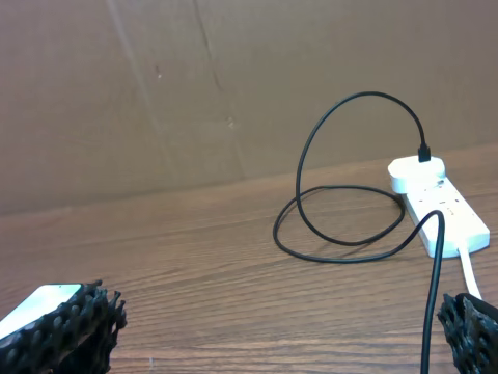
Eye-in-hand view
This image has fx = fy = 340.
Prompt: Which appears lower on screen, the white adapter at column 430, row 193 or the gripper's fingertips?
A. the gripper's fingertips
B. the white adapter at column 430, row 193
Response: A

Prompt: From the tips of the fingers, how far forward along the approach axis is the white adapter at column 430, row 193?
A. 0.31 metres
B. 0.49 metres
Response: A

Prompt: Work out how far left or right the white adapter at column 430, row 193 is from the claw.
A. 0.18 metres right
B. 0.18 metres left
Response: A

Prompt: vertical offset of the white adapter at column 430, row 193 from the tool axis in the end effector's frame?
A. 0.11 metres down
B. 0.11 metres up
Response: A

